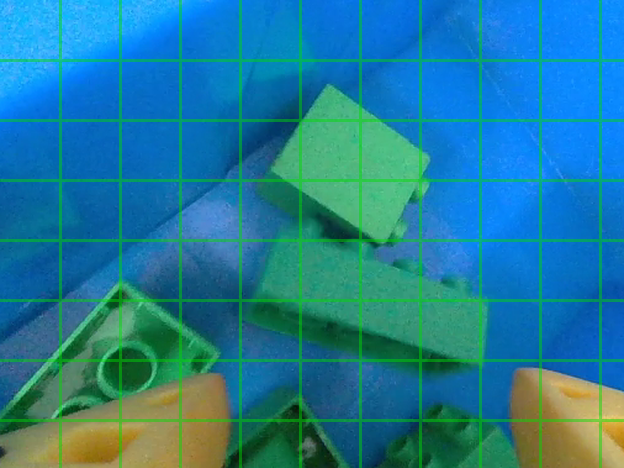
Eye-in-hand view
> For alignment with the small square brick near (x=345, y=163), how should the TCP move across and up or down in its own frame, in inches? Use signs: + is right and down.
[-0.2, -1.0]
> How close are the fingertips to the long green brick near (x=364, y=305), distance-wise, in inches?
1.3
